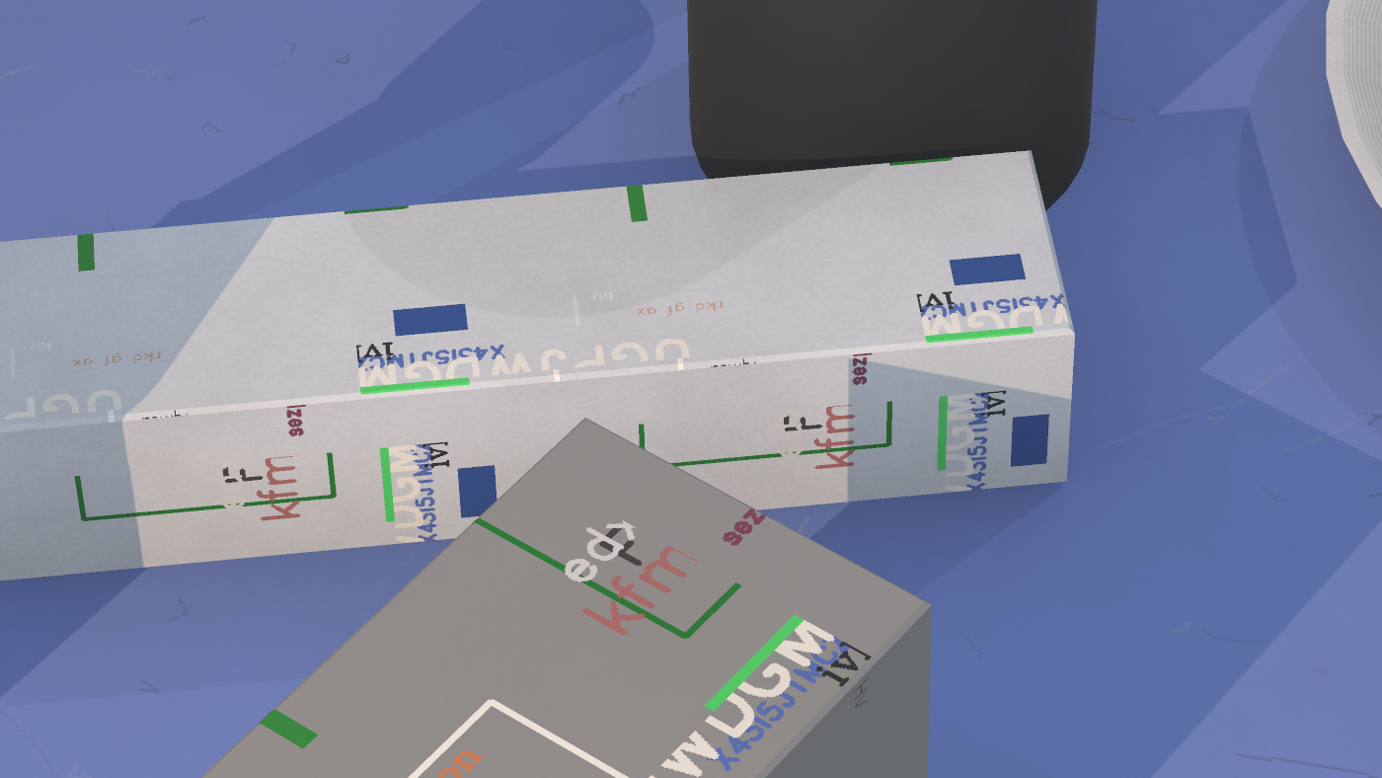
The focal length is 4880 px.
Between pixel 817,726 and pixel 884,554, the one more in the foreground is pixel 817,726.
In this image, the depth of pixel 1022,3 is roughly eighty-three centimetres.
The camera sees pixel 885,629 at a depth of seventy-one centimetres.
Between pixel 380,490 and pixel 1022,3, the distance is fourteen centimetres.
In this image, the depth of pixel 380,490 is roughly eighty-one centimetres.
